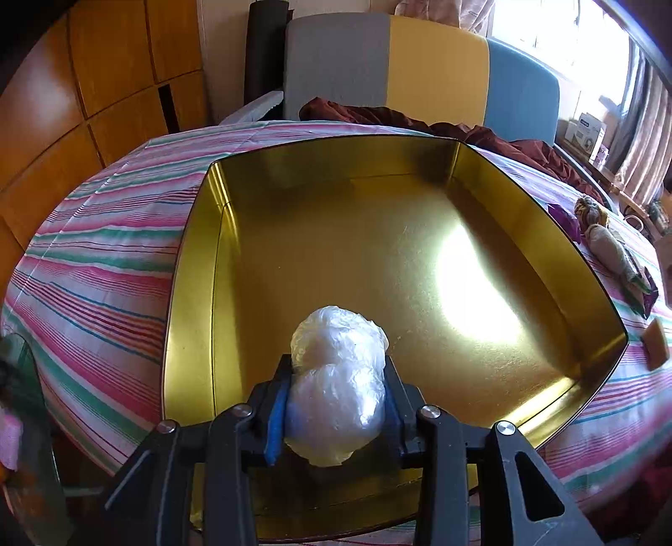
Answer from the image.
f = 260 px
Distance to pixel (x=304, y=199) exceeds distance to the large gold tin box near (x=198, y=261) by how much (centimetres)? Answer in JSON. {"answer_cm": 8.5}
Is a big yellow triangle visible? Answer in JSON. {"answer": false}
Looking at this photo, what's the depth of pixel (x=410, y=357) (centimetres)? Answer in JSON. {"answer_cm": 14.3}
